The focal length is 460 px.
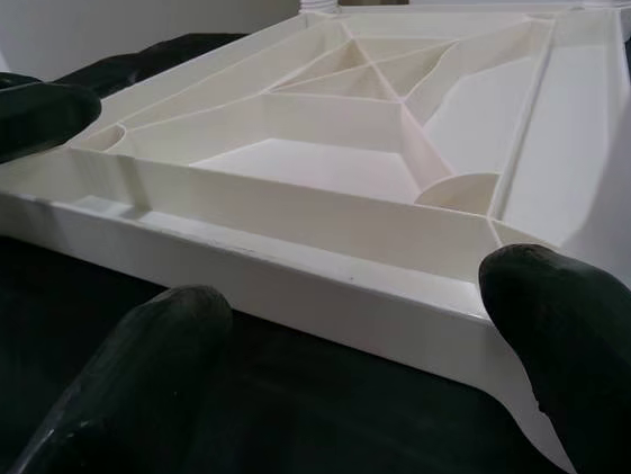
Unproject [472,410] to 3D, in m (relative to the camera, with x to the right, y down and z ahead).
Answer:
(0.045, 0.050, 0.129)

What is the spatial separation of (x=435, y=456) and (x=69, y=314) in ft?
0.503

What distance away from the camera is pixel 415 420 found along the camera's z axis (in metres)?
0.130

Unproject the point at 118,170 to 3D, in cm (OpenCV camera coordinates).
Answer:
(-9.0, -3.0, 20.9)

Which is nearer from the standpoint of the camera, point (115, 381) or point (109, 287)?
point (115, 381)

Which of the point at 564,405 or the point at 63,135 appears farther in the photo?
the point at 63,135

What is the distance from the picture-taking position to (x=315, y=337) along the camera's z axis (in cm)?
15.7

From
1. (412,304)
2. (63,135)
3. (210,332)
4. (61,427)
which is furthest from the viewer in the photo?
(63,135)

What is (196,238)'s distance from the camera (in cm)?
15.4

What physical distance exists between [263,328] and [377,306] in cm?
4.8

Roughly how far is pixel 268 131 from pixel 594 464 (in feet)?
0.798

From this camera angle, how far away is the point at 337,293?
0.447ft

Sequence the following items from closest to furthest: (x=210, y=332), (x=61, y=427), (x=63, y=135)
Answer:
(x=61, y=427) → (x=210, y=332) → (x=63, y=135)

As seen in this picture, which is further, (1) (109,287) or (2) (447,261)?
(1) (109,287)

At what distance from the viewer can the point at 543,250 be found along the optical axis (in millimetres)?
90

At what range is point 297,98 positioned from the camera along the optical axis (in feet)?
0.853

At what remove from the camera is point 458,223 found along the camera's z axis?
13.2 cm

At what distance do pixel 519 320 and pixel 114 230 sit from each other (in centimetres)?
15.2

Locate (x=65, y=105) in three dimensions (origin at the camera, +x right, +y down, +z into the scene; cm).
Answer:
(-9.6, -5.0, 17.4)

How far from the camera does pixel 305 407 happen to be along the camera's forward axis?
0.455 ft

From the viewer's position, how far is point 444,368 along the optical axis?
0.134 m

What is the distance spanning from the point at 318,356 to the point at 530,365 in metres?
0.079

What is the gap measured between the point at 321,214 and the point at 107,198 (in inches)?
4.77
